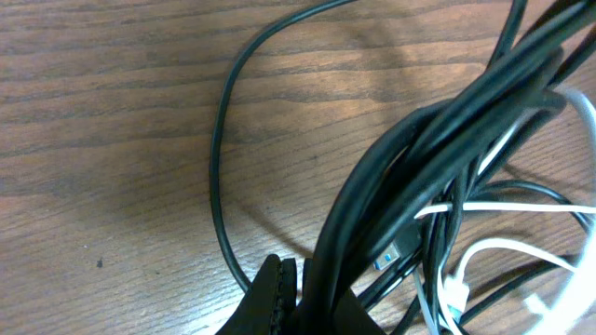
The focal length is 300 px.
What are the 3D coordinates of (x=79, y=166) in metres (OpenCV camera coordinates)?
(-0.105, -0.001, 0.142)

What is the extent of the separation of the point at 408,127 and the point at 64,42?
165 millimetres

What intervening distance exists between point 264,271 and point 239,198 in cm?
8.0

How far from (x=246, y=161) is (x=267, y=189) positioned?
0.73 inches

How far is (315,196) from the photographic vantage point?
0.167 metres

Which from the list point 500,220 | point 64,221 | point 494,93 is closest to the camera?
point 494,93

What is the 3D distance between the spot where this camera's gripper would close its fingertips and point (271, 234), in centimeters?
6.7

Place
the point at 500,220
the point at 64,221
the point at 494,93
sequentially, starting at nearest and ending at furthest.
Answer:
the point at 494,93
the point at 64,221
the point at 500,220

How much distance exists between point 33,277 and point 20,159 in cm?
5.4

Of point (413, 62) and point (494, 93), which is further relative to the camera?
point (413, 62)

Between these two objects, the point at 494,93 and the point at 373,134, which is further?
the point at 373,134

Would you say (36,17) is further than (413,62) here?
No

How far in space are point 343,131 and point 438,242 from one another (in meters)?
0.079

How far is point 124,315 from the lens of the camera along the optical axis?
0.142 metres

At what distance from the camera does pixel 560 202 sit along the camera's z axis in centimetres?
20.4

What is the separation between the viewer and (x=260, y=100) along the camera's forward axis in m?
0.164

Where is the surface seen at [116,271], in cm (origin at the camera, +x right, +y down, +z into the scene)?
(-8.7, 4.9, 14.3)

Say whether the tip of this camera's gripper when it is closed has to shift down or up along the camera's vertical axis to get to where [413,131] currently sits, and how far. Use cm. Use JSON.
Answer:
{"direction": "up", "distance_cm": 4.3}

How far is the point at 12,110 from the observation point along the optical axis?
0.138 m

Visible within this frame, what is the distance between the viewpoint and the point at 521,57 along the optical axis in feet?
0.225

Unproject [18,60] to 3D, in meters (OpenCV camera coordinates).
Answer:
(-0.132, -0.050, 0.140)

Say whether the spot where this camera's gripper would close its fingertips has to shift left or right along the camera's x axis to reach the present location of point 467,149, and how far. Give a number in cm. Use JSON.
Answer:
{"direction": "right", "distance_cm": 4.0}

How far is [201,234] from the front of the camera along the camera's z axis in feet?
0.500

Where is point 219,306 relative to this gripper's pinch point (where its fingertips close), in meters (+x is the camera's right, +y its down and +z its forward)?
(-0.040, 0.036, 0.057)

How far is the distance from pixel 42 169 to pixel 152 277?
0.234 feet

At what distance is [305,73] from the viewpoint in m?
0.171

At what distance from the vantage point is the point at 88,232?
14.1 cm
